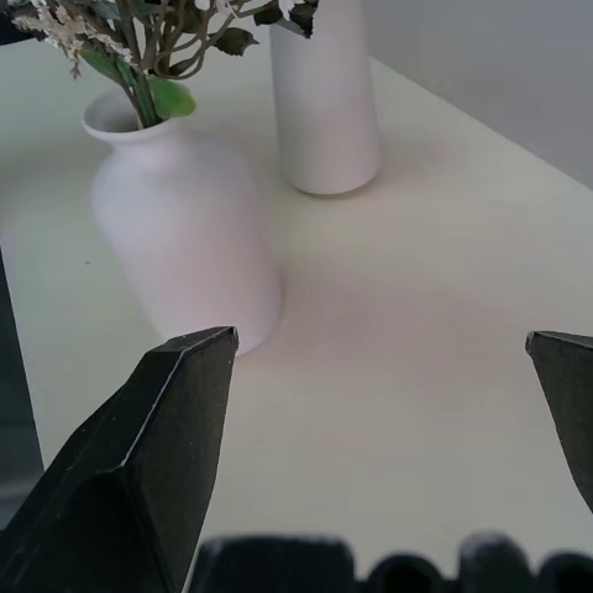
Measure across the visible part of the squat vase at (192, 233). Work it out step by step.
Physical size: about 14.4 cm
Endpoints: (121, 93), (251, 348)
Apparent size = sqrt((251 - 121)^2 + (348 - 93)^2) = 286 px
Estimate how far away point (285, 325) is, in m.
0.30
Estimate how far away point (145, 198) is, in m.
0.20
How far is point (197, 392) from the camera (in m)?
0.08
